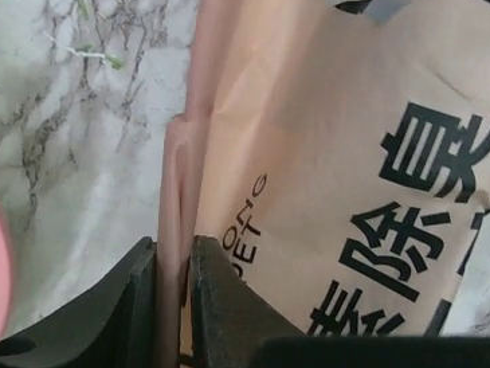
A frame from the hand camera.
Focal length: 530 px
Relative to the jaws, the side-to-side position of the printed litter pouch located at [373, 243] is 4.8 centimeters right.
